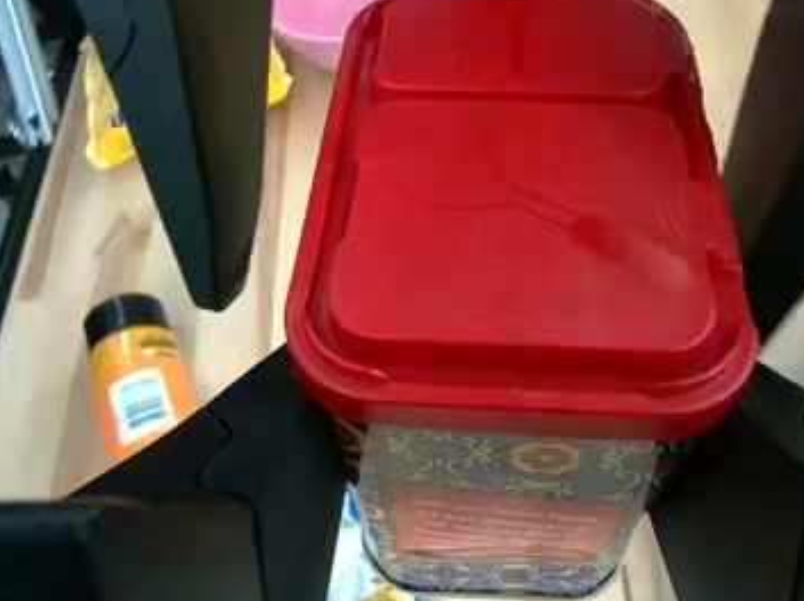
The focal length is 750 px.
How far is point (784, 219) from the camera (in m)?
0.09
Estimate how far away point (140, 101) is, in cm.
9.3
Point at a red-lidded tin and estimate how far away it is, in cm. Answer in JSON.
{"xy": [522, 276], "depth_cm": 7.4}
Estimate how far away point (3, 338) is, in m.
0.46
